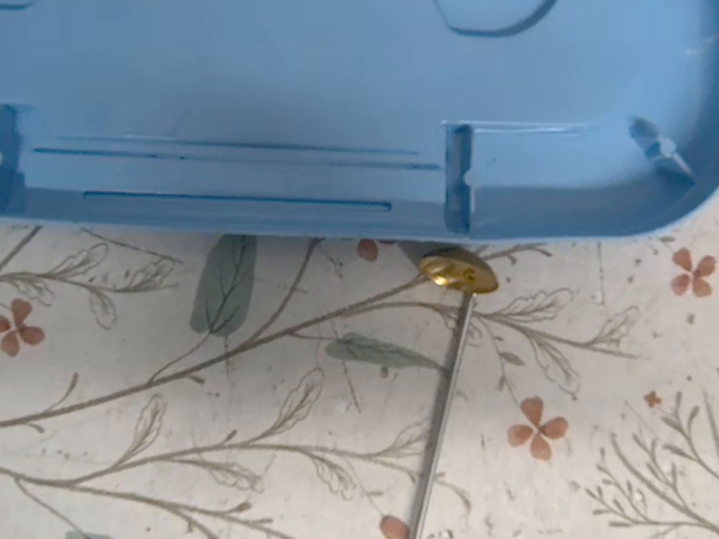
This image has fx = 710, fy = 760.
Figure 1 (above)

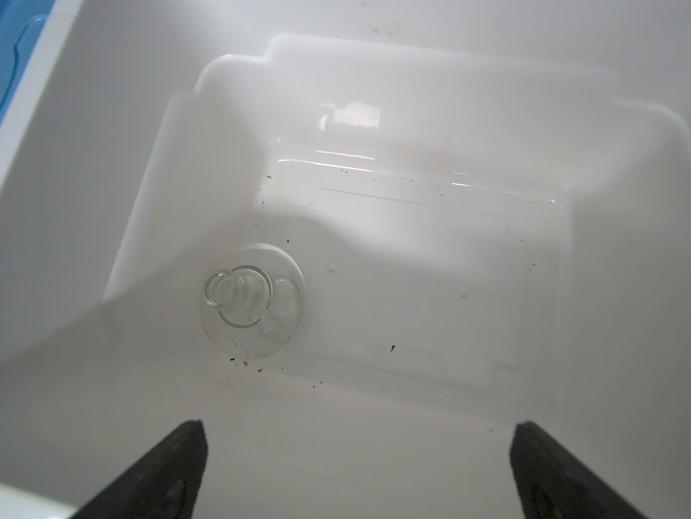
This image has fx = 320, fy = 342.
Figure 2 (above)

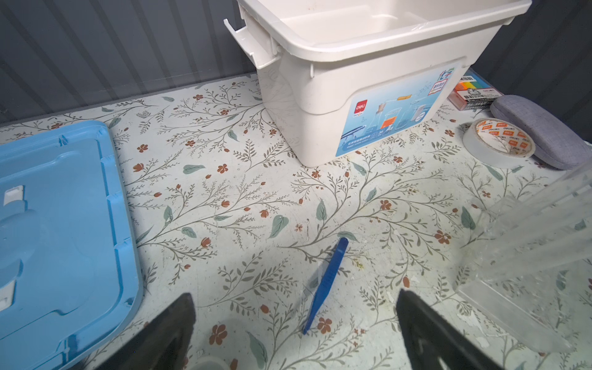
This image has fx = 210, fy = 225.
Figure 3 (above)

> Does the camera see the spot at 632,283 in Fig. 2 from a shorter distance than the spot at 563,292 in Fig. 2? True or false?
True
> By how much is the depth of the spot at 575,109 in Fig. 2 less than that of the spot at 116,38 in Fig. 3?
0.184m
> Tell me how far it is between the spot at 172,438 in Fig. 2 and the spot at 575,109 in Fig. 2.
0.254m
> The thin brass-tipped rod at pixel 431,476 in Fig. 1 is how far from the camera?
0.174m
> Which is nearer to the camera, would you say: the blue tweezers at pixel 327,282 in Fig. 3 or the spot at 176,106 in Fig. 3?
The blue tweezers at pixel 327,282 in Fig. 3
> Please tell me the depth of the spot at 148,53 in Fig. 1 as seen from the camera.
0.169m
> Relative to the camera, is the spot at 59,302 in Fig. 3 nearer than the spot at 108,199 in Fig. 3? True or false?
True
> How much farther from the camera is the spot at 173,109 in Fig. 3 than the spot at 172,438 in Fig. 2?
0.311m
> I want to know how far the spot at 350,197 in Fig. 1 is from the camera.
0.171m
